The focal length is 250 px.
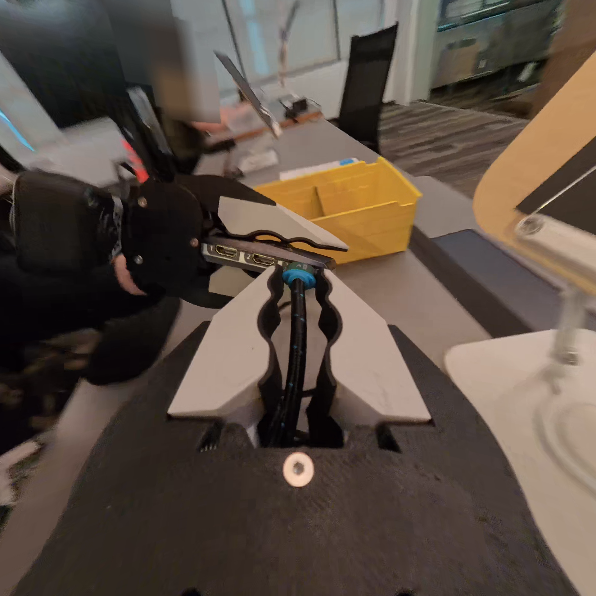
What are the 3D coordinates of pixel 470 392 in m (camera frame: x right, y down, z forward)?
(0.176, 0.097, 0.256)

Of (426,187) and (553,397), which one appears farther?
(426,187)

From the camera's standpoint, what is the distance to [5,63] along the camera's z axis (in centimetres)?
302.0

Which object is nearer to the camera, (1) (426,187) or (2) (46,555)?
(2) (46,555)

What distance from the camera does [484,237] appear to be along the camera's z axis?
1.403 feet

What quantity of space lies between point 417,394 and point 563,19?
3740mm

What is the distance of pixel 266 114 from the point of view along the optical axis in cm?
98.4

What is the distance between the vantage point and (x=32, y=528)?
255 mm

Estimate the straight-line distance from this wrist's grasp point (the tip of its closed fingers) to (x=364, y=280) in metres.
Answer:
0.284

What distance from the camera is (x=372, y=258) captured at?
452 millimetres

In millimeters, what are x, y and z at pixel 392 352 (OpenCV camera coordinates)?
(31, 18, 82)

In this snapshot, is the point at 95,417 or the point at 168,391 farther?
the point at 95,417

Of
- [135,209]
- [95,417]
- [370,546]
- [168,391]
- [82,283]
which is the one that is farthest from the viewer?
[95,417]

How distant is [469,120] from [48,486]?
13.922ft

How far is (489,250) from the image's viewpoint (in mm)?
404

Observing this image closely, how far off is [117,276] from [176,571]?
0.289 m

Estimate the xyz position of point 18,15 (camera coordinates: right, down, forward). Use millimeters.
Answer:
(-2642, -2674, 2366)

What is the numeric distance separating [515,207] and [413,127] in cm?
399.2

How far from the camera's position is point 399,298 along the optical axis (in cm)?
37.1

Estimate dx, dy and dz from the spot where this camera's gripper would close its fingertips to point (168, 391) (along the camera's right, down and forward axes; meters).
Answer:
(-0.036, 0.041, -0.084)

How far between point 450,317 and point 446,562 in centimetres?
34.1

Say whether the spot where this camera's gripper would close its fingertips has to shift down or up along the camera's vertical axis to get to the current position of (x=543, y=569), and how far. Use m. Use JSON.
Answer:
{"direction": "down", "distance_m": 0.059}

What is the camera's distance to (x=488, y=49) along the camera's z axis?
11.526 ft

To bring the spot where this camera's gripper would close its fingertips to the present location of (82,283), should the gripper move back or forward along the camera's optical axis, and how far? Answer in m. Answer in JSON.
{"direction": "forward", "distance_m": 0.130}

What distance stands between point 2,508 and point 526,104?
4222 mm

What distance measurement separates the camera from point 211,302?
19.5 centimetres

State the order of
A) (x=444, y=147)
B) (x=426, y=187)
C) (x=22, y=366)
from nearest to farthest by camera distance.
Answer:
1. (x=22, y=366)
2. (x=426, y=187)
3. (x=444, y=147)
